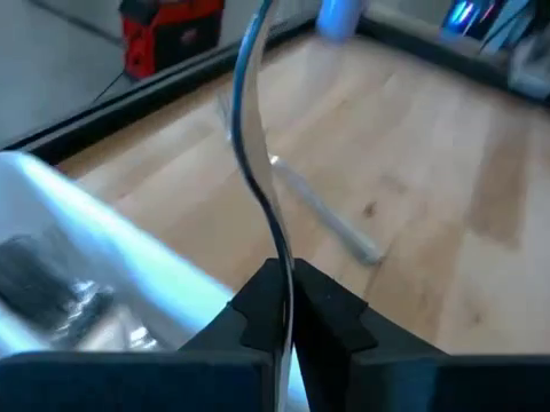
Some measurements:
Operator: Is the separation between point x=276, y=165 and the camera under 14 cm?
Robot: no
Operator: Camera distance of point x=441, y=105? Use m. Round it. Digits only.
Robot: 0.47
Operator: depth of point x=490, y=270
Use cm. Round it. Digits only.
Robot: 28
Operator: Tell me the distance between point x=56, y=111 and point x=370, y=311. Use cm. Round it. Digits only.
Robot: 188
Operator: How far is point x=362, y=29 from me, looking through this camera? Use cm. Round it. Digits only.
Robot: 59
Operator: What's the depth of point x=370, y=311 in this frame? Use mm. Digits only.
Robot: 72
